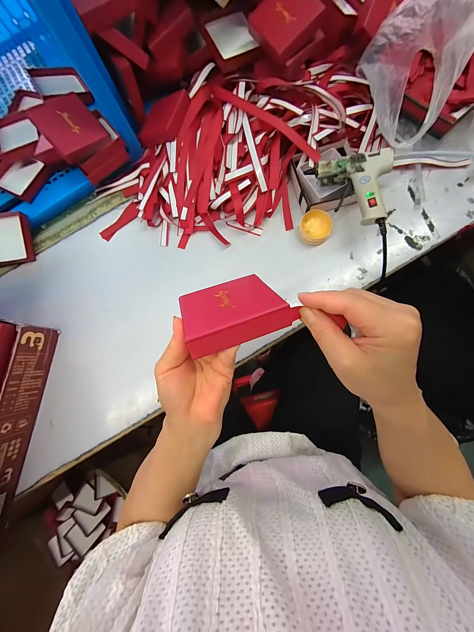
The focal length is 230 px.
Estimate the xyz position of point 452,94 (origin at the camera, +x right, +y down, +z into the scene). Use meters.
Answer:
(0.353, -0.362, 0.378)

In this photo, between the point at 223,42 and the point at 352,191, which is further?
the point at 223,42

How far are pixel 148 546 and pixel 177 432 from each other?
0.392ft

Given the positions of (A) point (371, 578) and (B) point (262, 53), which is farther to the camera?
(B) point (262, 53)

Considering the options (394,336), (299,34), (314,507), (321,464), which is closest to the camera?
(394,336)

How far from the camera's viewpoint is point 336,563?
0.17 metres

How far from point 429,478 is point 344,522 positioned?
95mm

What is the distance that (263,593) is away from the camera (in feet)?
0.52

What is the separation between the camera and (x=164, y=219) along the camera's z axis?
1.452 ft

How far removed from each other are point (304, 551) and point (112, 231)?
53.9 cm

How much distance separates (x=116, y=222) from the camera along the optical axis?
45.9 cm

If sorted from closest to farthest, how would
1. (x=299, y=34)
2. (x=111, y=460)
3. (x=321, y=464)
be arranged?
(x=321, y=464)
(x=299, y=34)
(x=111, y=460)

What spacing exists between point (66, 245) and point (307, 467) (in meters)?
0.57

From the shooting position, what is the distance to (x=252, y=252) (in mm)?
418

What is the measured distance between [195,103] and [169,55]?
0.287ft

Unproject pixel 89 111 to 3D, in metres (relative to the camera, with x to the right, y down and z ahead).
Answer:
(-0.266, -0.369, 0.417)

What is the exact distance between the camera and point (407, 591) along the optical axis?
15.3 centimetres

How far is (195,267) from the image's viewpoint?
431mm

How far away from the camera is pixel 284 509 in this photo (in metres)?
0.22

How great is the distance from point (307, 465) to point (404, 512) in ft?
0.33

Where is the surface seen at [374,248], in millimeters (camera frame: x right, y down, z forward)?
(239, -118, 401)

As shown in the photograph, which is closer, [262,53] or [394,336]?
[394,336]

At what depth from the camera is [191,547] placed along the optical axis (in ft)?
0.62
